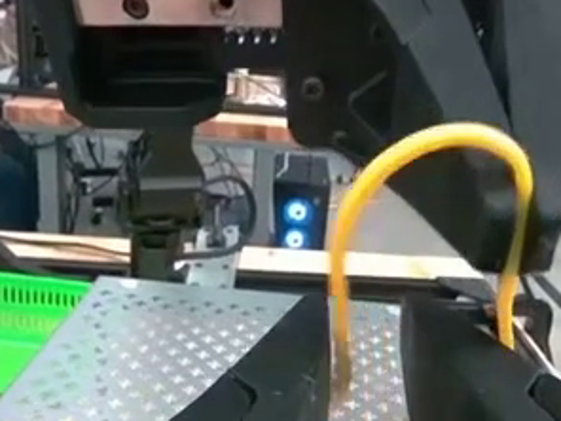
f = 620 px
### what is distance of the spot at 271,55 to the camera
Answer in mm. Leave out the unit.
152

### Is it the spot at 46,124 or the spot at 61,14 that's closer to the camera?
spot at 61,14

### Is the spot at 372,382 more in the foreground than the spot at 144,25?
no

